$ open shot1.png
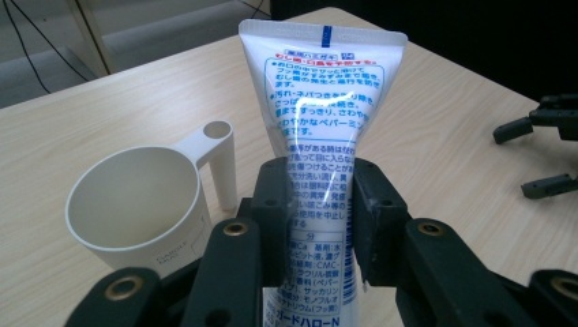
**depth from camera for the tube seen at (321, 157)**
9.3 cm

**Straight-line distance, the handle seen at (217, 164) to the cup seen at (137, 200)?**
6.5 cm

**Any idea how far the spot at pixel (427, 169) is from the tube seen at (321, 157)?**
28.4 cm

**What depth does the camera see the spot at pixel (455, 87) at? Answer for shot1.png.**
45.6 cm

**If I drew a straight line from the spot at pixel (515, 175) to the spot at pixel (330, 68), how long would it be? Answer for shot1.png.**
34.8 cm

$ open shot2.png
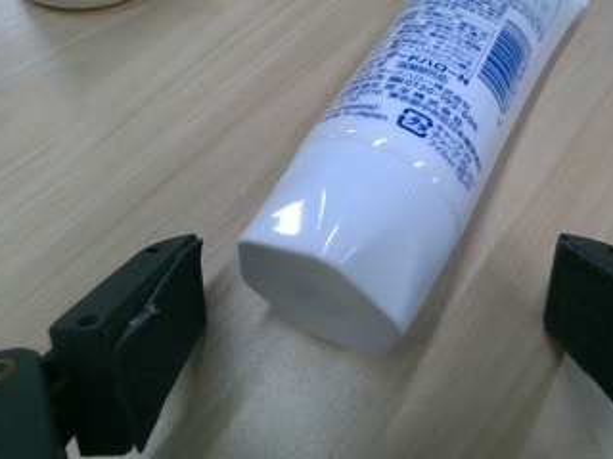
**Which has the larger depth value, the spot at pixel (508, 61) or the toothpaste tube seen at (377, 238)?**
The spot at pixel (508, 61)

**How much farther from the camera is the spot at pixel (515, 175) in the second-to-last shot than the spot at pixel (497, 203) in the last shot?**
22.9 cm

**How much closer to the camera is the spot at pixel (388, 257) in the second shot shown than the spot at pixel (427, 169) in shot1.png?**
26.8 cm

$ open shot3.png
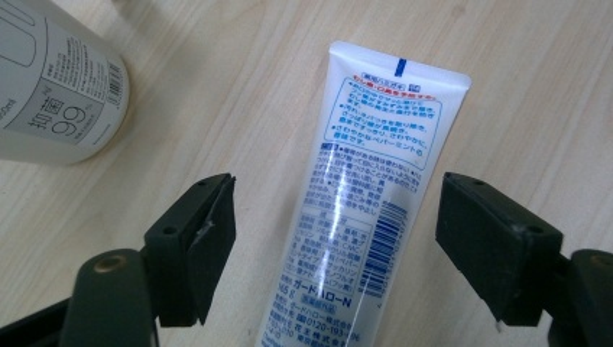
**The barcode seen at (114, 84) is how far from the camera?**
13.9 cm

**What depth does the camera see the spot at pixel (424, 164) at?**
11.8 cm

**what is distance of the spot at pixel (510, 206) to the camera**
7.4 cm

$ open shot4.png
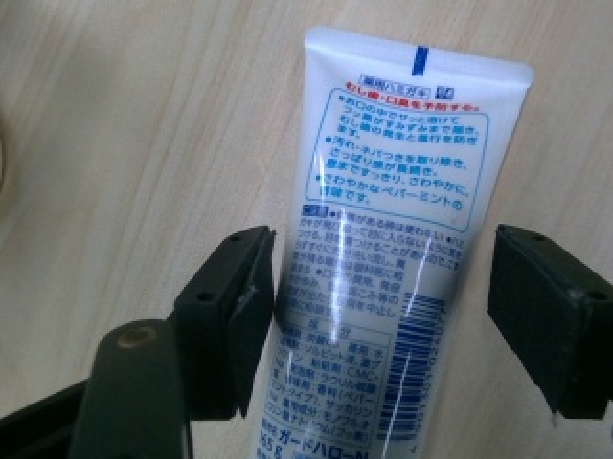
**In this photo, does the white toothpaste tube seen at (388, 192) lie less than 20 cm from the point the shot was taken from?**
Yes

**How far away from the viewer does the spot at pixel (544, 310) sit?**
7.1 cm

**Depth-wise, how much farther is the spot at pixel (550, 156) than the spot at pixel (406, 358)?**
2.2 cm

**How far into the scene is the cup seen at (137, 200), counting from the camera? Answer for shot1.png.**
21.7 cm

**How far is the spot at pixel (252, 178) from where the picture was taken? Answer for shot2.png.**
12.0 cm

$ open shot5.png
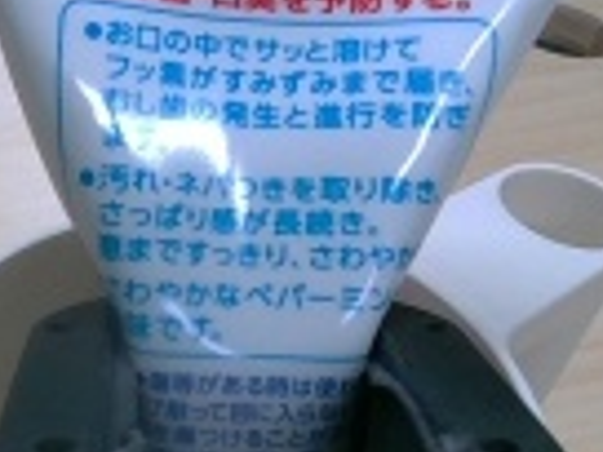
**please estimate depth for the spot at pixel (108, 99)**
8.7 cm

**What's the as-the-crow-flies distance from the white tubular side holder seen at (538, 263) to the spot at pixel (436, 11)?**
5.5 cm

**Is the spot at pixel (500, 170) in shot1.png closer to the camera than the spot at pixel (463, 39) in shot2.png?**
No

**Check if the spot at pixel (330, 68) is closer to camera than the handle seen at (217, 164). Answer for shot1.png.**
Yes

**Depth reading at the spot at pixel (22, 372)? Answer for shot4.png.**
14.0 cm

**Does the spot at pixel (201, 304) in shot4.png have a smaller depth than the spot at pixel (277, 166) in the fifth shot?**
Yes

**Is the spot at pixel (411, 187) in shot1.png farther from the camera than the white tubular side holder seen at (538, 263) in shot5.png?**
Yes

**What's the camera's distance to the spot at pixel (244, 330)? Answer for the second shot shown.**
9.9 cm

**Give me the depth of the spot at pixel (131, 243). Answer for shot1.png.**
22.5 cm

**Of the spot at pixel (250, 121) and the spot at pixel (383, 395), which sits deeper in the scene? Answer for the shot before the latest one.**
The spot at pixel (250, 121)

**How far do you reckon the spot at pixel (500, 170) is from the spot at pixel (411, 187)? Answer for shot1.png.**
12.2 cm

